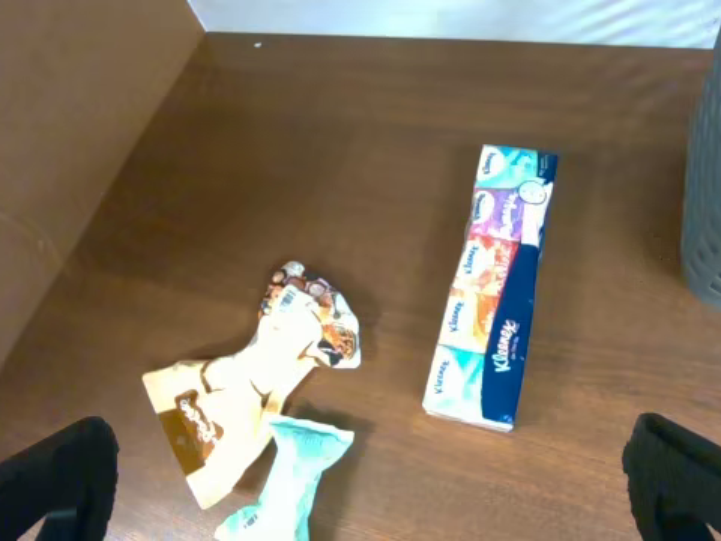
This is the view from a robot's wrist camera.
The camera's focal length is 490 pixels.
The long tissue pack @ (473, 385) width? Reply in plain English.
Around 7.0 centimetres across.
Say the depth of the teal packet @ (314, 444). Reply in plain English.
I'd say 42.9 centimetres.
